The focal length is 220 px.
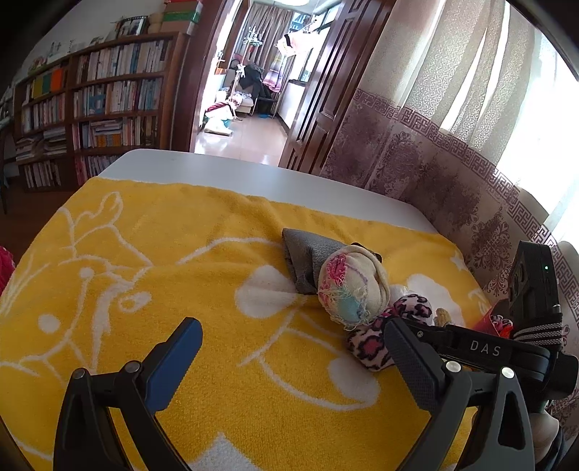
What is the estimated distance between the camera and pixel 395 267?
0.297 m

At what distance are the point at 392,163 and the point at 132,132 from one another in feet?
4.817

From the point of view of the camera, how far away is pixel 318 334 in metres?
0.190

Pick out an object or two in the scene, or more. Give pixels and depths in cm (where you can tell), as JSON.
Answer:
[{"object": "open doorway", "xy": [253, 91], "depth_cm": 332.5}, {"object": "white table", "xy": [217, 170], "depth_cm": 37.1}, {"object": "towel", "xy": [181, 254], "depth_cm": 20.8}, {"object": "patterned curtain", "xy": [434, 163], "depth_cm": 48.6}, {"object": "bookshelf", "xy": [91, 109]}]

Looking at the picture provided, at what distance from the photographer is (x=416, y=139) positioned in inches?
17.65

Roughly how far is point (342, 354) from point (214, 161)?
0.410m

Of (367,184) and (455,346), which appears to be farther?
(367,184)

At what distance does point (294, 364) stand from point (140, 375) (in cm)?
12.7

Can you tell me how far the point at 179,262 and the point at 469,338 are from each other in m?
0.245

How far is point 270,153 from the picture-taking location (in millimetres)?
2460

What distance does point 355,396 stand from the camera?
0.154m

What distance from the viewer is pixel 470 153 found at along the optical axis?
0.364 meters

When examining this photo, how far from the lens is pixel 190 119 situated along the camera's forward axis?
3.882ft

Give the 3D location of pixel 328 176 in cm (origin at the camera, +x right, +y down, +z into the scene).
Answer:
(14.2, -31.4, 84.5)

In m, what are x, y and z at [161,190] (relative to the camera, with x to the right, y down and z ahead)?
(-0.189, -0.093, 0.270)

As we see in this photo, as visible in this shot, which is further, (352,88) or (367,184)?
(352,88)

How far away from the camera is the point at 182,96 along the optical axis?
1.038 metres

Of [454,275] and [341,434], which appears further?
[454,275]
